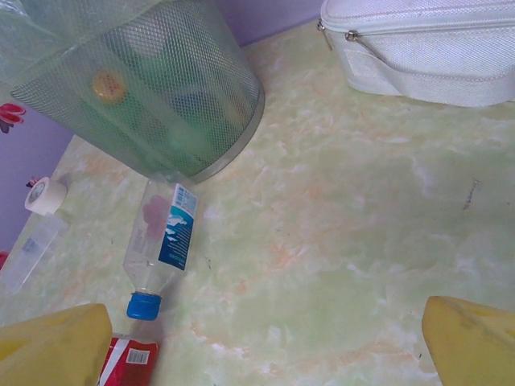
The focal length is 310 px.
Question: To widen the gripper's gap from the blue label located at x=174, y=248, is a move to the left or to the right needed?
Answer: Right

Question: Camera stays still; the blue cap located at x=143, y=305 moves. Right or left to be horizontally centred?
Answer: Right

